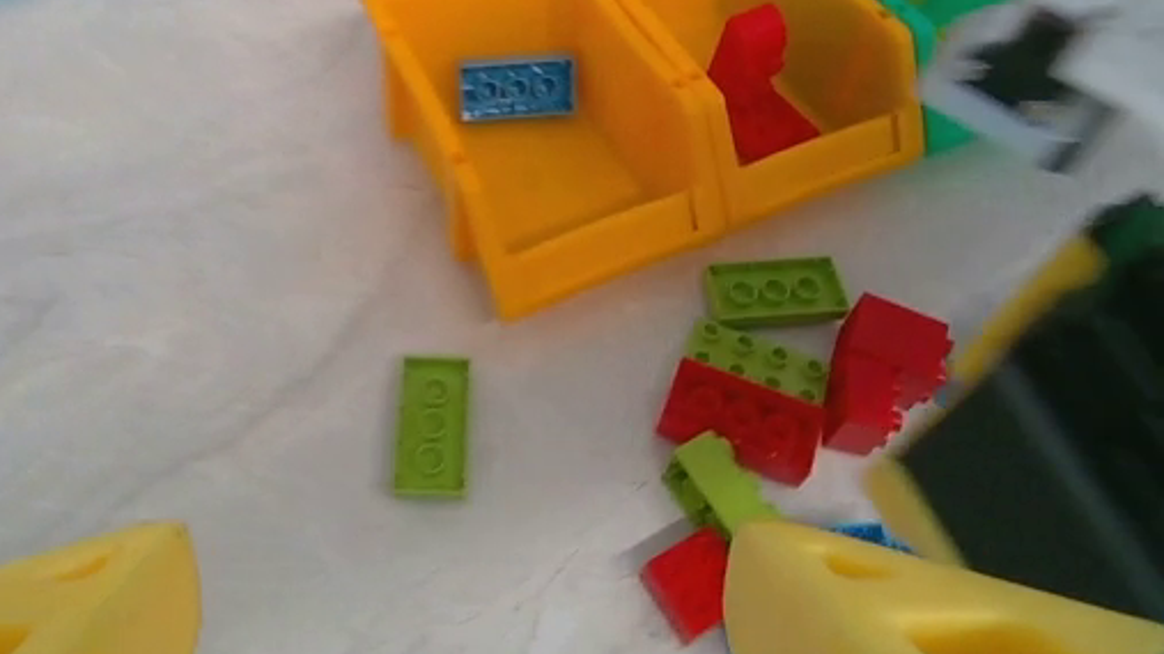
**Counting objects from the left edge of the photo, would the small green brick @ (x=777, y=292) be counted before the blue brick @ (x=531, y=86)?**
No

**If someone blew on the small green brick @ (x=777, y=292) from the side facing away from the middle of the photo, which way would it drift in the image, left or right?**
Left

